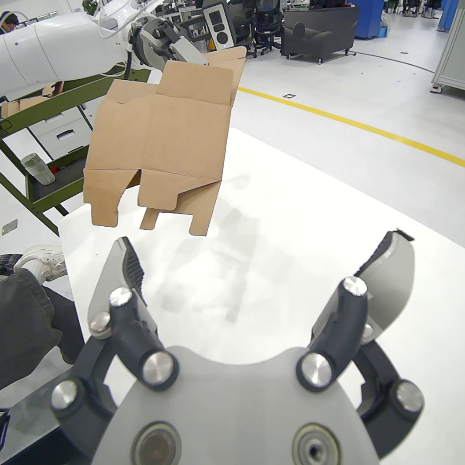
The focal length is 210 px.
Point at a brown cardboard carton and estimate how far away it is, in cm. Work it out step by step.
Location: (160, 138)
Opposite edges: (95, 121), (225, 147)
Size in the image = √((225 - 95)² + (147 - 121)²) = 133 px
Physical size ≈ 13.9 cm
Depth = focal length × physical size / size in the image = 210 × 13.9 / 133 = 21.9 cm
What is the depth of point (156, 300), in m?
0.371
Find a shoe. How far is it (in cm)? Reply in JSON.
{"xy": [51, 256], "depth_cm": 55.6}
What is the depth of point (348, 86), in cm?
244.8
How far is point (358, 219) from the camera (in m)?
0.412
